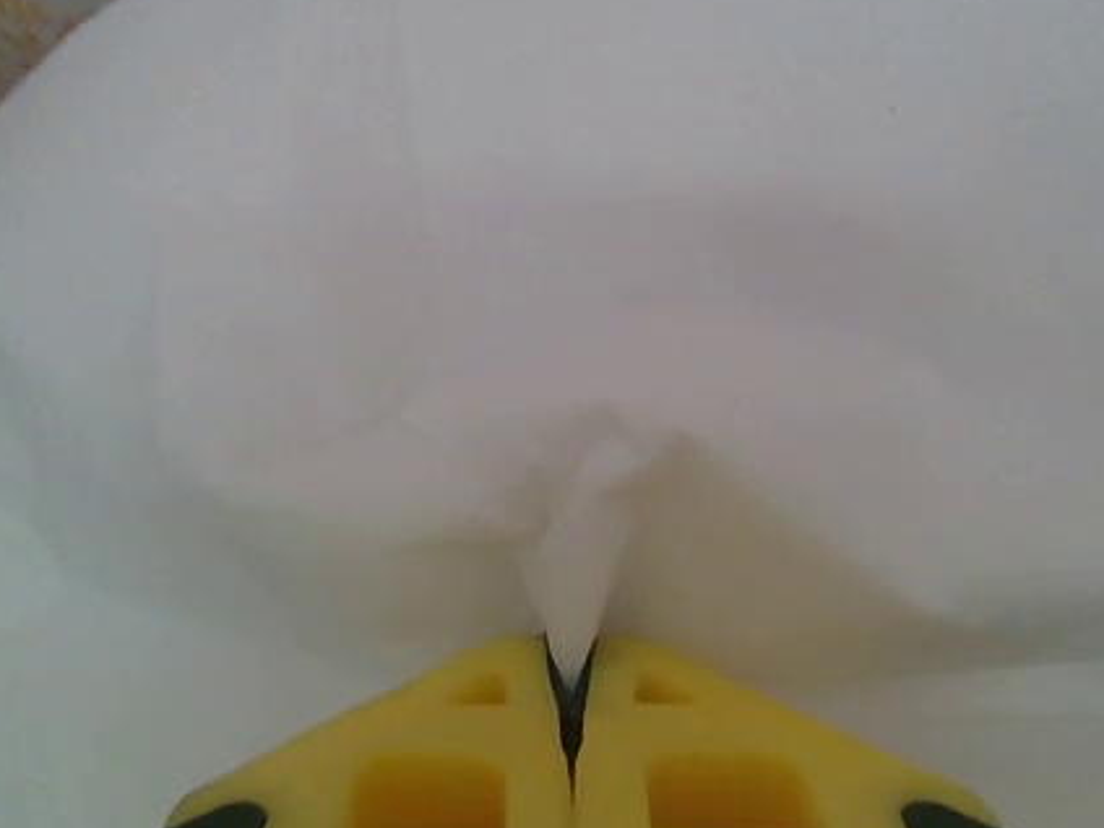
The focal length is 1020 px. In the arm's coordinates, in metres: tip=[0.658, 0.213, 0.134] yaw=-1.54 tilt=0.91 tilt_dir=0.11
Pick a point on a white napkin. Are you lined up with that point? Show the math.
White napkin: at (592, 212)
Going straight down, the gripper lands at: (588, 695)
Error right in the picture ≈ 0.002 m
Error up in the picture ≈ 0.051 m
Picture right, in the arm's axes = (cos(yaw), sin(yaw)) = (cos(-1.54), sin(-1.54)) = (0.031, -1.000)
Picture up, in the arm's axes = (-sin(yaw), cos(yaw)) = (1.000, 0.031)
Move = error right · picture right + error up · picture up = 0.002 · (0.031, -1.000) + 0.051 · (1.000, 0.031) = (0.051, 0.000) m
Goal = tip + move = (0.658, 0.213) + (0.051, 0.000) = (0.709, 0.213) m
Distance to move = √(0.051² + 0.000²) = 0.051 m
Lined up (within 0.02 m)? 0.051 ≥ 0.02, so no
